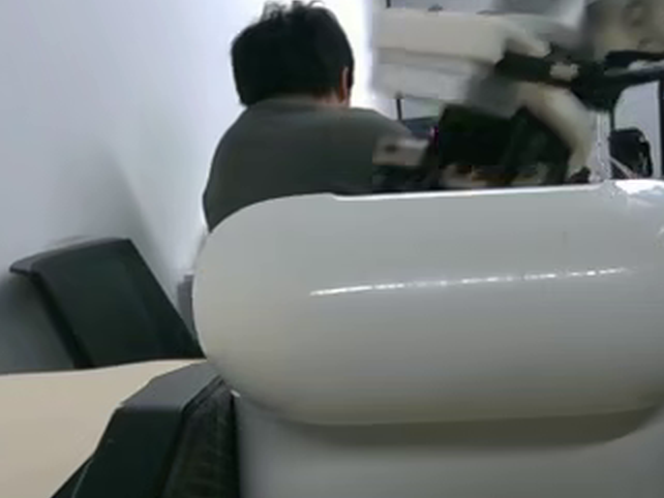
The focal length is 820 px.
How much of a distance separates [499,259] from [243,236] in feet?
0.084

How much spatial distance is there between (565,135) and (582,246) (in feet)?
0.907

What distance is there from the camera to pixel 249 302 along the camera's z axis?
0.078 m

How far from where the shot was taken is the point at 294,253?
0.261ft

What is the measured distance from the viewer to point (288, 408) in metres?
0.078

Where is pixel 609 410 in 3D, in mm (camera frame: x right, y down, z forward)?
(27, 16, 76)

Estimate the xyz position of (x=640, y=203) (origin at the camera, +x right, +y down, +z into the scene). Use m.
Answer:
(0.030, -0.005, 0.079)

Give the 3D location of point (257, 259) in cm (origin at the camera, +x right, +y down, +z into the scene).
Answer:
(-0.7, 0.1, 8.0)

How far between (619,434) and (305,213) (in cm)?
3.9

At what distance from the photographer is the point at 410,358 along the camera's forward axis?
0.074m

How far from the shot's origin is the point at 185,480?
7.2 cm

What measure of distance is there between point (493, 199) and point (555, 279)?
0.013 m

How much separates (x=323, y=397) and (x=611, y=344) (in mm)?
27

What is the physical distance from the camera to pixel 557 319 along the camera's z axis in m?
0.073

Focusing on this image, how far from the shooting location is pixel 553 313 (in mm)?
73

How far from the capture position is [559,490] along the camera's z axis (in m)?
0.079

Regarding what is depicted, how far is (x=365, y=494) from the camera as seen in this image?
80mm
